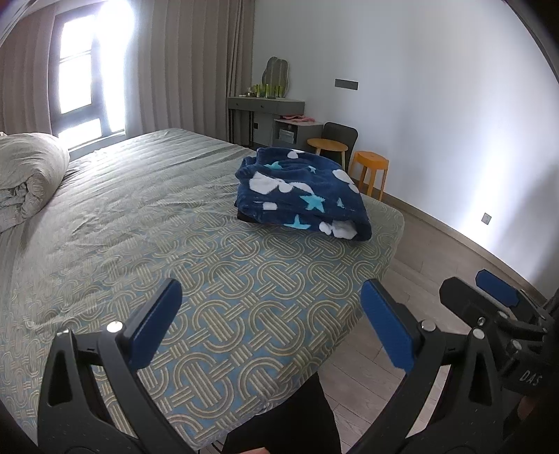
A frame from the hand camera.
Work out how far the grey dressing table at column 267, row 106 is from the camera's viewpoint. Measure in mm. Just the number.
1985
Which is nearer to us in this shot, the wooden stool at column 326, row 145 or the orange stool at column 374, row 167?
orange stool
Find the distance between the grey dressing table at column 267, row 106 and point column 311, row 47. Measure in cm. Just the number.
82.4
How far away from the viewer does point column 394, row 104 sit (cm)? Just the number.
135.8
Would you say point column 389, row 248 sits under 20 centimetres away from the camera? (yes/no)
No
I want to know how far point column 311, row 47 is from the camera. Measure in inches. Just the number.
63.4
